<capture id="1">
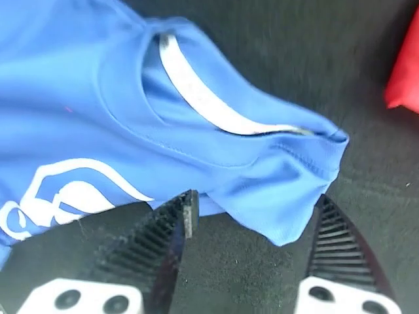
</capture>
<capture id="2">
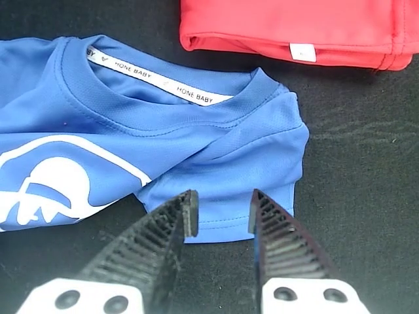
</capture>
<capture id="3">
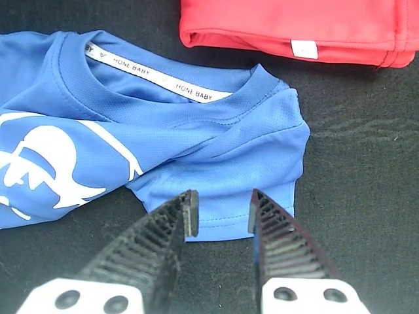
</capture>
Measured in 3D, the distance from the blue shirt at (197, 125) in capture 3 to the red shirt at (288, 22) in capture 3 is 3.5 inches.
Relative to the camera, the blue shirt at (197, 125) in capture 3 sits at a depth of 7.6 inches.
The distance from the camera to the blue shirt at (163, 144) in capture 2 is 7.3 inches.
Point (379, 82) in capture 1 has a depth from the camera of 7.2 inches.
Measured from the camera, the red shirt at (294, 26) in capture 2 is 7.7 inches away.
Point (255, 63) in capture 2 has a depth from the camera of 8.9 inches.
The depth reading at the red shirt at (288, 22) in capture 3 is 7.6 inches.
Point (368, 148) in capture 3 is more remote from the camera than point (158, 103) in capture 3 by 1.5 inches.
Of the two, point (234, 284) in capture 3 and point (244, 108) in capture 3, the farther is point (234, 284) in capture 3.
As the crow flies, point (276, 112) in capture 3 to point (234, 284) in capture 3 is 5.6 inches.
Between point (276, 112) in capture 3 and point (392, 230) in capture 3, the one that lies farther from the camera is point (392, 230) in capture 3.
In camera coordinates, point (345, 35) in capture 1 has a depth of 6.9 inches.
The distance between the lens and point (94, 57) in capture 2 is 7.7 inches.
